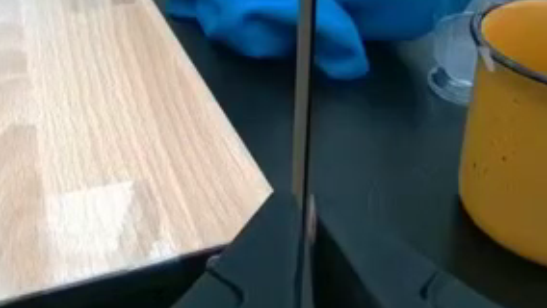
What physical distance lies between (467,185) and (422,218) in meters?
0.029

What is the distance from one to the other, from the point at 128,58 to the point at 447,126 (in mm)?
205

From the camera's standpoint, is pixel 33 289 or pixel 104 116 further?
pixel 104 116

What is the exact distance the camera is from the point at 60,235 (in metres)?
0.254

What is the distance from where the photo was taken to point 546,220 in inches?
11.07

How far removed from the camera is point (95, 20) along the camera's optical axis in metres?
0.436

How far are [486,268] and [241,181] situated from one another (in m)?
0.121

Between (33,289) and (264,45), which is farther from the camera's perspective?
(264,45)

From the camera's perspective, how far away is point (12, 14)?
0.450 metres

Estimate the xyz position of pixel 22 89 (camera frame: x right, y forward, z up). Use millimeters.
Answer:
(-146, 354, 38)

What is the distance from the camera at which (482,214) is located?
305 mm

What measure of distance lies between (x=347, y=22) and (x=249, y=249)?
37.5cm

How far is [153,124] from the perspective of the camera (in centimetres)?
32.1

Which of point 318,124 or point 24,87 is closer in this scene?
point 24,87

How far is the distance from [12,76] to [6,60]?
24 mm

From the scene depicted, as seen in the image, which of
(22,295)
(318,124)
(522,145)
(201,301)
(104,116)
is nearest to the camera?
(201,301)

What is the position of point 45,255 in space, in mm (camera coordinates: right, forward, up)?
(-90, 244, -40)

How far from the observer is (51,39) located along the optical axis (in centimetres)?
41.2

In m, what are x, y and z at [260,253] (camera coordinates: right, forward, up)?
(-0.002, 0.080, -0.013)

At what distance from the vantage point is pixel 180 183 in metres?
0.280

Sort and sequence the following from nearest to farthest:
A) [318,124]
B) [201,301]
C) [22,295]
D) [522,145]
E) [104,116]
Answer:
[201,301] → [22,295] → [522,145] → [104,116] → [318,124]

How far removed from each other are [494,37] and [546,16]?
30 millimetres

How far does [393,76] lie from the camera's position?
0.452 metres
